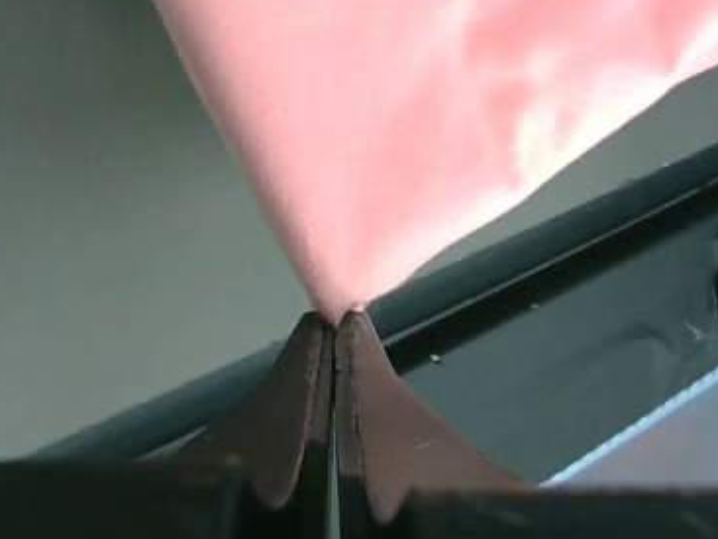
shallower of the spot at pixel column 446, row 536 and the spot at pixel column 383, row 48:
The spot at pixel column 446, row 536.
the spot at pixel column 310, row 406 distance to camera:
97 millimetres.
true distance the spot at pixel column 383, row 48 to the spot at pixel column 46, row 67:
78 millimetres.
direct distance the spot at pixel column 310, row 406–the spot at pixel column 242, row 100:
66 millimetres.
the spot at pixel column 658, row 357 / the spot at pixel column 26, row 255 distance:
327 millimetres.
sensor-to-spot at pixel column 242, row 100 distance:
139 millimetres.
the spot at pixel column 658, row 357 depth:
408 millimetres.
